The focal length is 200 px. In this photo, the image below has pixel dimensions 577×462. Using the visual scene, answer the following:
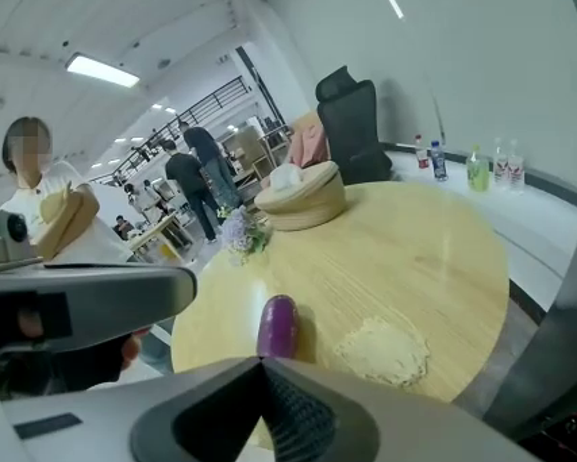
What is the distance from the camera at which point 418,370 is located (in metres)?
0.137

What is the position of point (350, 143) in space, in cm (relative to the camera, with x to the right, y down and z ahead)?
(44.5, -62.4, 141.2)

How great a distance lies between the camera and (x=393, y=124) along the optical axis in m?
1.427

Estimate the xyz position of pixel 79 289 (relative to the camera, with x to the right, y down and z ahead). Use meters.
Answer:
(-0.083, 0.021, 0.054)

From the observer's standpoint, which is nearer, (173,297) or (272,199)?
(173,297)

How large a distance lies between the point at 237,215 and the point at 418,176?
1159 mm

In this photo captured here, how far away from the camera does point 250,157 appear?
386.5 centimetres

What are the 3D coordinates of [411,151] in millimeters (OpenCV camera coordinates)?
(916, -603, 1402)

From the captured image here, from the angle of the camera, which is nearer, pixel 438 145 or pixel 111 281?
pixel 111 281

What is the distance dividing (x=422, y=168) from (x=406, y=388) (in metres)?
1.325

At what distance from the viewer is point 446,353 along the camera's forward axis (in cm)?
14.0

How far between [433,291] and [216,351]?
0.289 m

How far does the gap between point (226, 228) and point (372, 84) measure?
1.328m

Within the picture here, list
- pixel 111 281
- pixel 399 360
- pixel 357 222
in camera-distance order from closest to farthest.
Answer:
pixel 111 281 → pixel 399 360 → pixel 357 222

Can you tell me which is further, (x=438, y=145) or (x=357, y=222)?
(x=438, y=145)

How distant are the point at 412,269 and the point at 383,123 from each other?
1724 millimetres

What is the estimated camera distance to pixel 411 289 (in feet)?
0.710

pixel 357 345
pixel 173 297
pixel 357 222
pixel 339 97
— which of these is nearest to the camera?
pixel 173 297

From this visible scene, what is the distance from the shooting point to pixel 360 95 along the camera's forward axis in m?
1.227

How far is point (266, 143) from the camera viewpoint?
12.223 feet

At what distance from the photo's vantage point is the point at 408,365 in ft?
0.473

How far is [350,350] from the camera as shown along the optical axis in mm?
181

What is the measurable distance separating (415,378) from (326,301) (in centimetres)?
14.0
